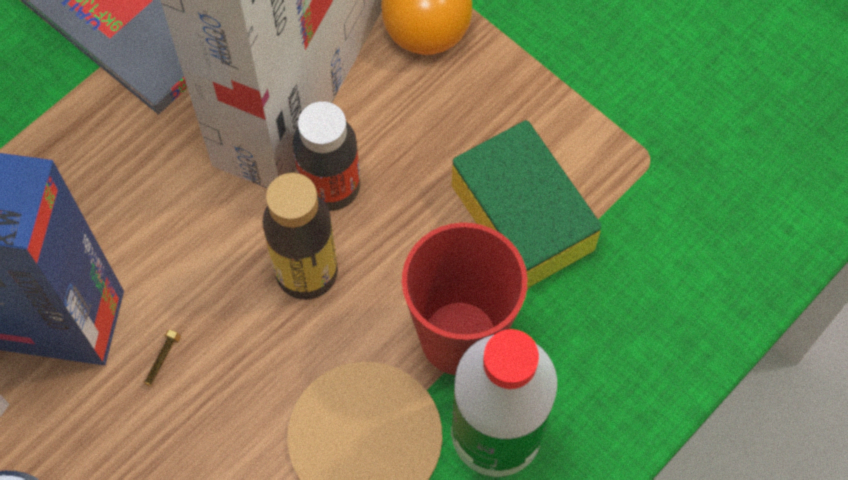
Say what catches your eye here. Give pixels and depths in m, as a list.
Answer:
- bolt [162, 355]: 0.898 m

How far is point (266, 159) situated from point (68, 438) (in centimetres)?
22.1

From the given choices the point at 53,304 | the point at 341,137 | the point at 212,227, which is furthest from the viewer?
the point at 212,227

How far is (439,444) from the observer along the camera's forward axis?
34.55 inches

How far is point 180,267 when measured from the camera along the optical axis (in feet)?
3.051

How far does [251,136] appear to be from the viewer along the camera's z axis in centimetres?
88.3

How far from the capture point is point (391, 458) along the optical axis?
2.867 feet

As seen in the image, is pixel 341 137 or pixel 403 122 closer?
pixel 341 137

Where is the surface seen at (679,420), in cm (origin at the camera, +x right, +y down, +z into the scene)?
(16.6, 11.7, 88.9)

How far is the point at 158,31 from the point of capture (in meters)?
0.986

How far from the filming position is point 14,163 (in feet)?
2.428

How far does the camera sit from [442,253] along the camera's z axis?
852mm

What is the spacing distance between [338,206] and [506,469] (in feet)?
0.710

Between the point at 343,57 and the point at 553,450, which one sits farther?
the point at 343,57

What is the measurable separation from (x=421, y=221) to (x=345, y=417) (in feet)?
0.488

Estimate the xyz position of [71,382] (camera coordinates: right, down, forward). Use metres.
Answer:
(-0.231, 0.093, 0.897)

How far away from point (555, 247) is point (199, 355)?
0.245 m

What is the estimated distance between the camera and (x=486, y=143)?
923 millimetres
